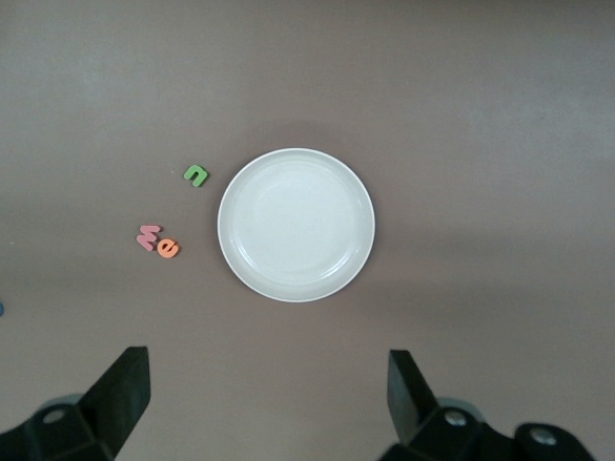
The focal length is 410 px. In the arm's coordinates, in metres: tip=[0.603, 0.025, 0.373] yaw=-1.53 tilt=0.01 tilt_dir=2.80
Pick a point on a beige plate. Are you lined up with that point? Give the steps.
Beige plate: pixel (296, 225)
Where the gripper would land: (289, 220)
Offset right in the picture ≈ 0.010 m
Offset up in the picture ≈ -0.006 m
Picture right, in the arm's axes = (cos(yaw), sin(yaw)) = (cos(-1.53), sin(-1.53)) = (0.041, -0.999)
Picture up, in the arm's axes = (-sin(yaw), cos(yaw)) = (0.999, 0.041)
Move = offset right · picture right + offset up · picture up = 0.010 · (0.041, -0.999) + (-0.006) · (0.999, 0.041) = (-0.006, -0.010) m
New position = tip + move = (0.603, 0.025) + (-0.006, -0.010) = (0.597, 0.015) m
Distance to move = √((-0.006)² + (-0.010)²) = 0.012 m
Lined up (within 0.02 m)? 0.012 < 0.02, so yes
